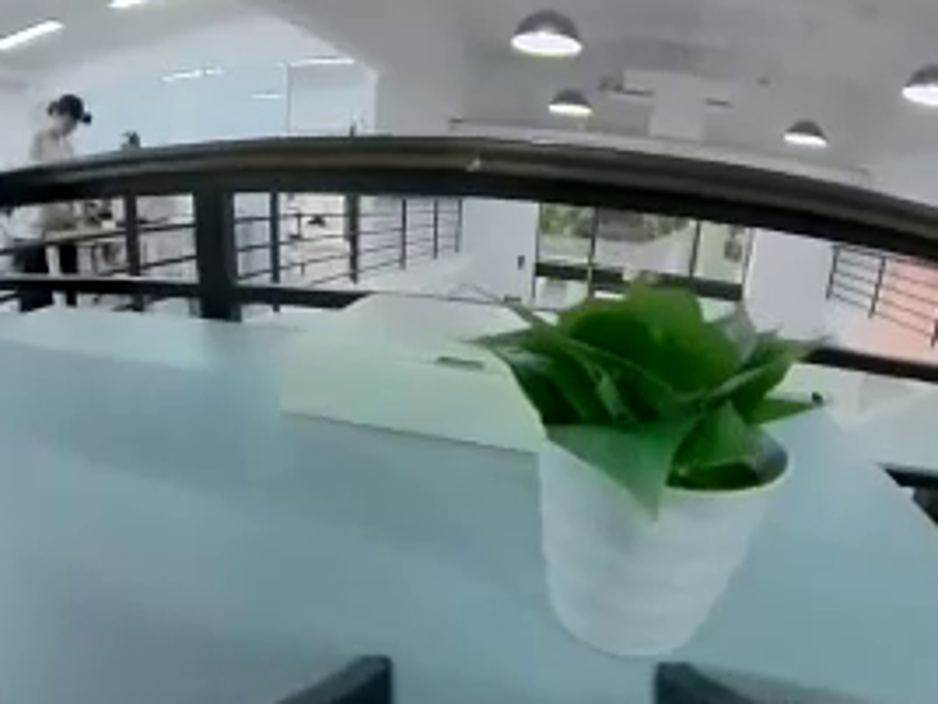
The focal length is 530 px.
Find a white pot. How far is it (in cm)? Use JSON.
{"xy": [645, 548], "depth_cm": 19.9}
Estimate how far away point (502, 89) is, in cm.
648.2
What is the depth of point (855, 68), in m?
4.634
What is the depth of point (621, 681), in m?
0.209
